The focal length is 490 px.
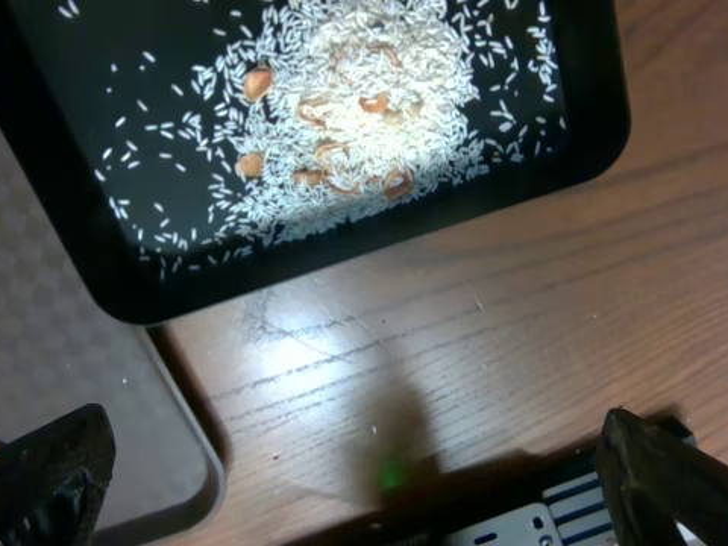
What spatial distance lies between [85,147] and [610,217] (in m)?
0.293

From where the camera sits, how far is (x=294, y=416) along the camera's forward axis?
0.319m

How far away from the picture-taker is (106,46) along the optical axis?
238 mm

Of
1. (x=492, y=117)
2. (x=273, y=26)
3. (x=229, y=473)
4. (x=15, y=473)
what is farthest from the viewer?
(x=229, y=473)

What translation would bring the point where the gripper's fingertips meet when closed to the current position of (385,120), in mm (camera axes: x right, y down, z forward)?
(14, -113, 158)

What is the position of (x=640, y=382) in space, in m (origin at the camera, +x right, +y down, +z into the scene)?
(0.183, 0.073, 0.329)

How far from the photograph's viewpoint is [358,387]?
315 millimetres

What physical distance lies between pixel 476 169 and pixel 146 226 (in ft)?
0.607

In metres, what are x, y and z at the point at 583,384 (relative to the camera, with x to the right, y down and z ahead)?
(0.143, 0.073, 0.326)

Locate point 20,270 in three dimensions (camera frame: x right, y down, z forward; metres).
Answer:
(-0.194, -0.001, 0.270)

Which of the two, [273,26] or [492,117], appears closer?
[273,26]

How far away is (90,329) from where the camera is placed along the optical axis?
285 mm

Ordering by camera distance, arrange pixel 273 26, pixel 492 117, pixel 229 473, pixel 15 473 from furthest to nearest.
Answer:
pixel 229 473
pixel 492 117
pixel 273 26
pixel 15 473

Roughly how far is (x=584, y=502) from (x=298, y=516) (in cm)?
19.2

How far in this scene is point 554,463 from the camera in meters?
0.346

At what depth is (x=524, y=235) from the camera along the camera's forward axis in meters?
0.289

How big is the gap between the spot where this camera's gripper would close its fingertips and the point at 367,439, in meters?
0.246

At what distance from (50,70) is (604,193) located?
302 mm

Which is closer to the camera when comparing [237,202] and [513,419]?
[237,202]

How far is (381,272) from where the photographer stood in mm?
290

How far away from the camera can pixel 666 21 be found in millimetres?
254

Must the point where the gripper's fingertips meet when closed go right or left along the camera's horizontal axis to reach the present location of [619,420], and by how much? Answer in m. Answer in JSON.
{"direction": "right", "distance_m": 0.049}

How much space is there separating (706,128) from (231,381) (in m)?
0.311

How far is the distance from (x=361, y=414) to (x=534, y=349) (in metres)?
0.118

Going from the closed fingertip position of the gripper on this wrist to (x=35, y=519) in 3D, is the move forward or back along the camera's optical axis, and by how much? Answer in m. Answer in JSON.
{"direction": "back", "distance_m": 0.017}

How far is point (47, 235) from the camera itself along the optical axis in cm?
26.5

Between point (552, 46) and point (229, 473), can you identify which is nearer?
point (552, 46)
